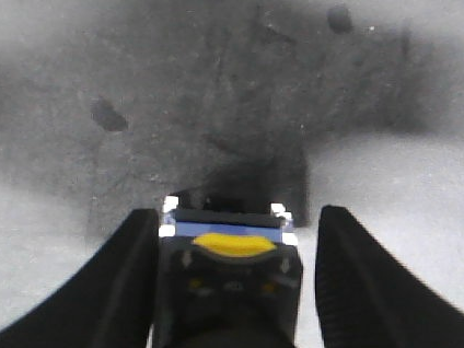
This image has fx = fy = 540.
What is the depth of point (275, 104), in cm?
13.5
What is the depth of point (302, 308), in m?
0.146
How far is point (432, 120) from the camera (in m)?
0.138
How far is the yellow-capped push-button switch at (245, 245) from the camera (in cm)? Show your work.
Physical size ≈ 1.5 cm
Edge pixels: (194, 243), (275, 247)
Size in pixels = √((275 - 194)² + (247 - 243)²) = 81 px
Distance = focal length · physical size / size in pixels = 540 · 1.5 / 81 = 10.0 cm
